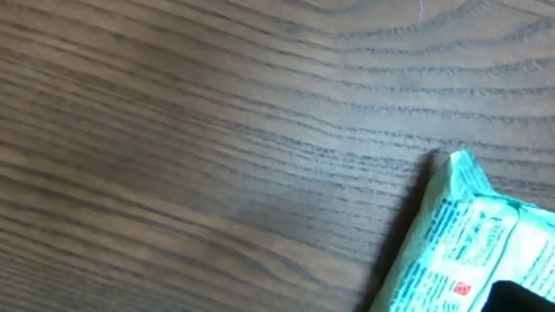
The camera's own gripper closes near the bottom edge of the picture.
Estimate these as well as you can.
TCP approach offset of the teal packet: 76 mm
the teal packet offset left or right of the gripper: right by 91 mm
